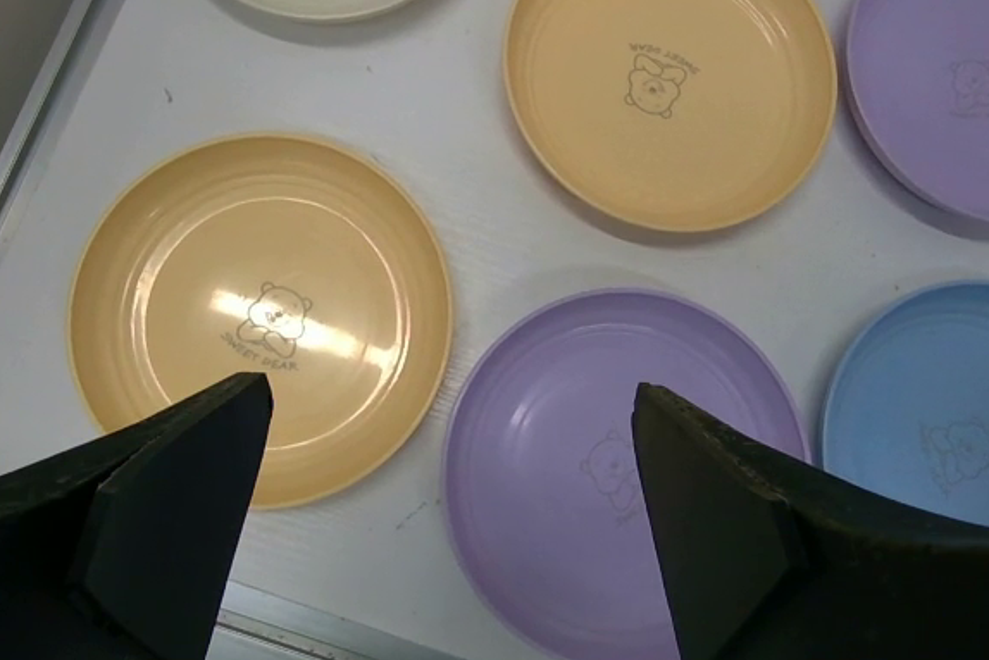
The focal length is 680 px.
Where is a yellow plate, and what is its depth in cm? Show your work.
Position in the image: (269, 254)
Edges: (100, 225), (433, 396)
Size in pixels = √((433 - 100)² + (396 - 225)²) = 374 px
Real size ≈ 19.7 cm
Depth = focal length × real size / size in pixels = 680 × 19.7 / 374 = 35.8 cm
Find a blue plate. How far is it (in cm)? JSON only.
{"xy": [924, 421], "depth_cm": 39.4}
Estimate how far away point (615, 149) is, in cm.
40.2
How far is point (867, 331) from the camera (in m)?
0.383
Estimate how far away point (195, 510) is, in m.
0.114
